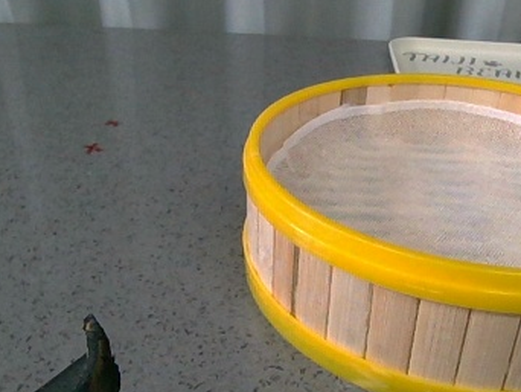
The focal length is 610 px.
[INFO] distance from camera to the basket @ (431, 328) (cm): 21.8
[INFO] the basket left/right of gripper: right
